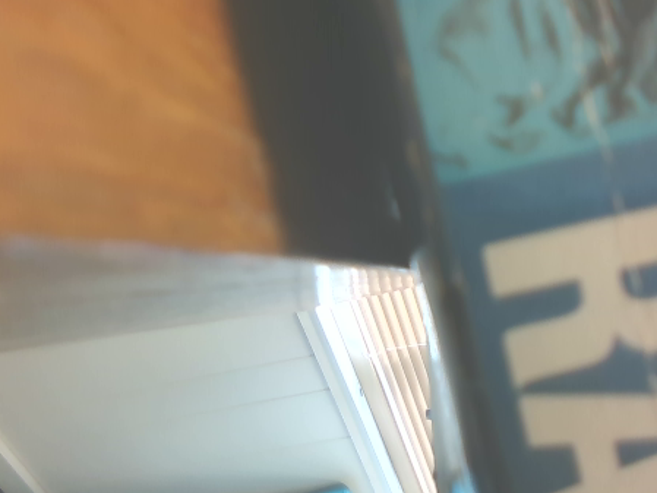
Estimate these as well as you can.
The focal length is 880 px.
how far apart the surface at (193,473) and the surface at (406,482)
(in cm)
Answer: Around 44.6 centimetres, point to point.
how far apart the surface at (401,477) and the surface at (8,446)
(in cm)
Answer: Around 80.2 centimetres, point to point.
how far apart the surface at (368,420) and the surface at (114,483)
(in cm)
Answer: Around 54.4 centimetres, point to point.
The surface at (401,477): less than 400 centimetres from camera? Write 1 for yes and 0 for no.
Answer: 1
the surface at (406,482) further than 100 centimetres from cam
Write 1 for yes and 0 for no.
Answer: 1
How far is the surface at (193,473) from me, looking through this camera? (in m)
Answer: About 1.814 metres.
